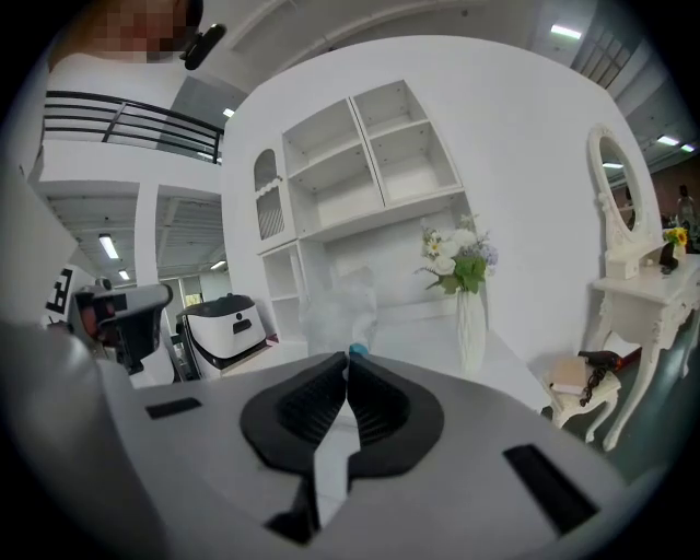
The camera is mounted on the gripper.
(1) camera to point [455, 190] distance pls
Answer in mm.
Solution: I'd estimate 484mm.
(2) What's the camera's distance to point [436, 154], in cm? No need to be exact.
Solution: I'd say 56cm.
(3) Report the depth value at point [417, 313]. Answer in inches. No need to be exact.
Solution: It's roughly 31in from the lens.
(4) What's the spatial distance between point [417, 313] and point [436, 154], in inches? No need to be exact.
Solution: I get 29in.
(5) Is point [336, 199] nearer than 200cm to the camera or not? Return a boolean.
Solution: True
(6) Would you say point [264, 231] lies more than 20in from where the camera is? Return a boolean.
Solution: True
